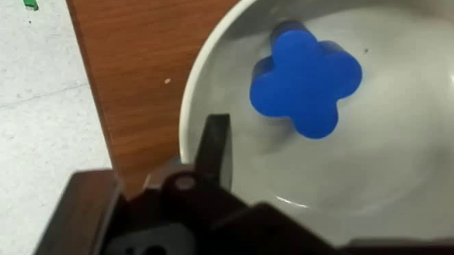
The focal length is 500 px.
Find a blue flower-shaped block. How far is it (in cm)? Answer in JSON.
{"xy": [308, 76], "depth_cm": 20.3}
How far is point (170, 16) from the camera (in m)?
0.23
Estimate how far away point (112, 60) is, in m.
0.24
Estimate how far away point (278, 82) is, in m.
0.20
